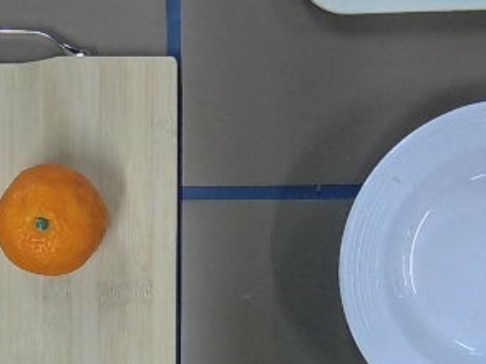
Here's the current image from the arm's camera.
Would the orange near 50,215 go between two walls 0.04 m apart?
No.
